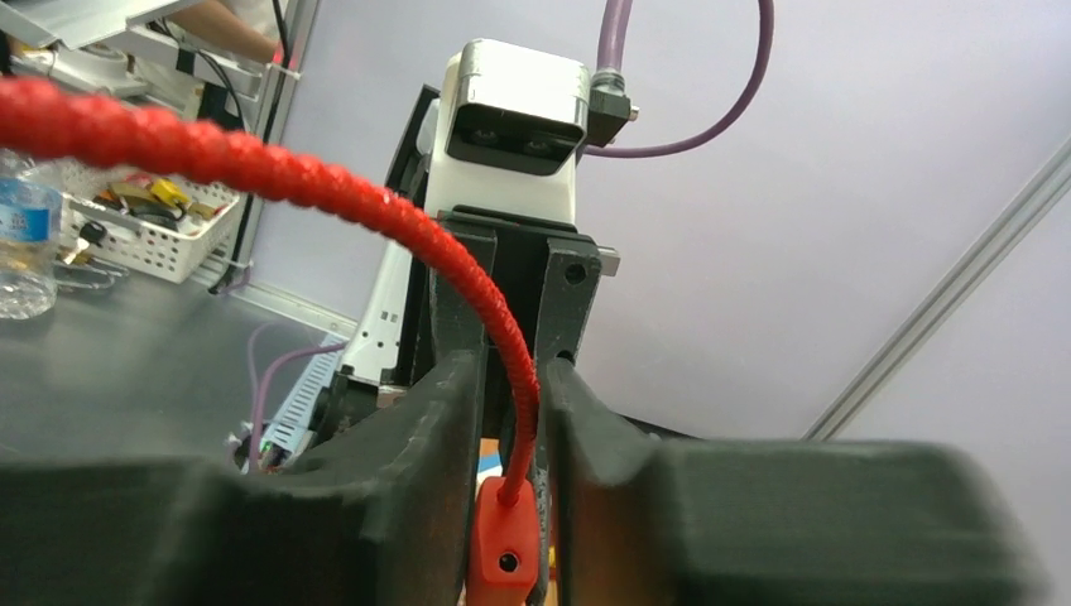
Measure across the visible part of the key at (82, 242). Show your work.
True size: about 6.4 cm
Endpoints: (64, 262), (101, 224)
Size in the image = sqrt((101 - 64)^2 + (262 - 224)^2) = 53 px
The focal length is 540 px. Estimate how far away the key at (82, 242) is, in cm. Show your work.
Depth = focal length * true size / size in the image = 540 * 6.4 / 53 = 65.2 cm
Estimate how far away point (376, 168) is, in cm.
76.1
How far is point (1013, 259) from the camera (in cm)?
79.2
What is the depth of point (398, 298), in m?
0.550
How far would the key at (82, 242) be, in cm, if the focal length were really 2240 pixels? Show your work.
Depth = focal length * true size / size in the image = 2240 * 6.4 / 53 = 270.5 cm
